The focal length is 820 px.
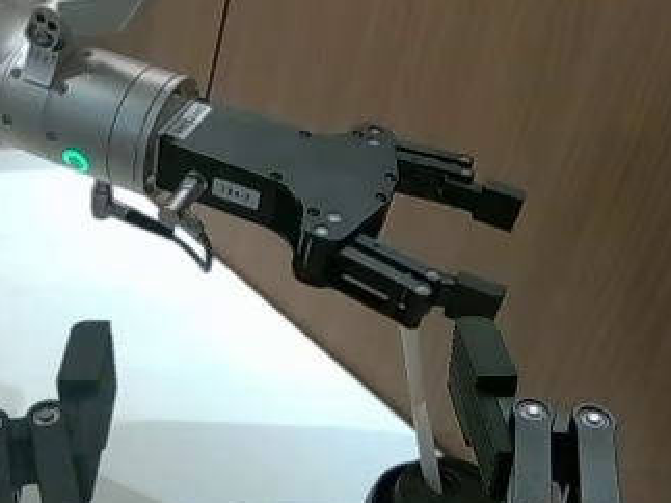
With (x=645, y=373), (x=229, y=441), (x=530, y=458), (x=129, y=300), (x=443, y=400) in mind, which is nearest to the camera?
(x=530, y=458)

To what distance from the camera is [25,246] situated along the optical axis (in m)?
0.71

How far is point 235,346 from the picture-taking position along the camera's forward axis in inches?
25.89

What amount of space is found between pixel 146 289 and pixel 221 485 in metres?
0.23

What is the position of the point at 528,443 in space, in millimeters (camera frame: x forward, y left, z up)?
(152, -33, -33)

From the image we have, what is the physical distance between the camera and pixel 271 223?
0.34m

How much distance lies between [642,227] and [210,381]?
0.31m

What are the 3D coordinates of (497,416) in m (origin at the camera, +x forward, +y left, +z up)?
(0.160, -0.029, -0.030)

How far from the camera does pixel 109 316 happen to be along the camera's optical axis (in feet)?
2.12

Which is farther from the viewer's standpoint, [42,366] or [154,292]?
[154,292]

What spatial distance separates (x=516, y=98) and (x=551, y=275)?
113mm

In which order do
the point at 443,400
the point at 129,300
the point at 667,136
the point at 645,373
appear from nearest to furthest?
the point at 667,136 < the point at 645,373 < the point at 443,400 < the point at 129,300

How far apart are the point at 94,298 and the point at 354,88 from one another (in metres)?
0.27

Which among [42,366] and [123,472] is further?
[42,366]

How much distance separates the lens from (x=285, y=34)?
0.67 meters

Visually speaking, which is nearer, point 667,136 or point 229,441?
point 667,136

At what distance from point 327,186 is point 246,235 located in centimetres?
42.7

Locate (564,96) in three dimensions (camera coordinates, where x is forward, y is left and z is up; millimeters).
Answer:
(504, -136, 94)

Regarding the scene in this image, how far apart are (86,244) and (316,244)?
19.04 inches

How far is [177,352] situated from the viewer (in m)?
0.63

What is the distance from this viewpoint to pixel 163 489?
19.81 inches

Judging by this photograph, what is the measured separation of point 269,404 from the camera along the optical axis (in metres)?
0.60

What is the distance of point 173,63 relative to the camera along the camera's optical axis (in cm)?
79.4
